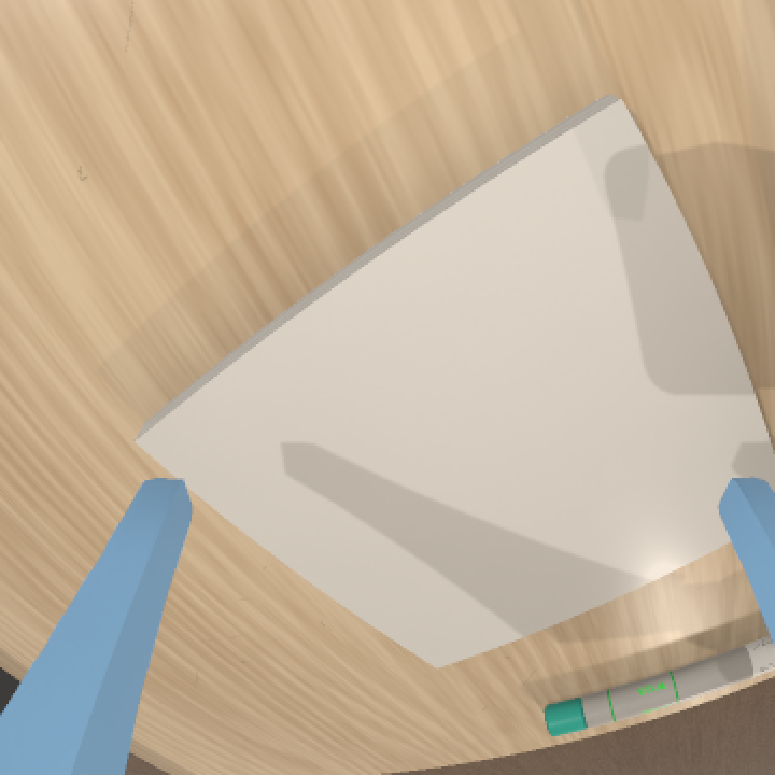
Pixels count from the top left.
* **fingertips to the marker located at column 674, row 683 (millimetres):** 141
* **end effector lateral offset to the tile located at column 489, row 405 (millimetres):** 5 right
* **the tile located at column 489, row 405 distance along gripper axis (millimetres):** 21
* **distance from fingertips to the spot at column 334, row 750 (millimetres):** 190
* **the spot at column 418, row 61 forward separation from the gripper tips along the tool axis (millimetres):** 29
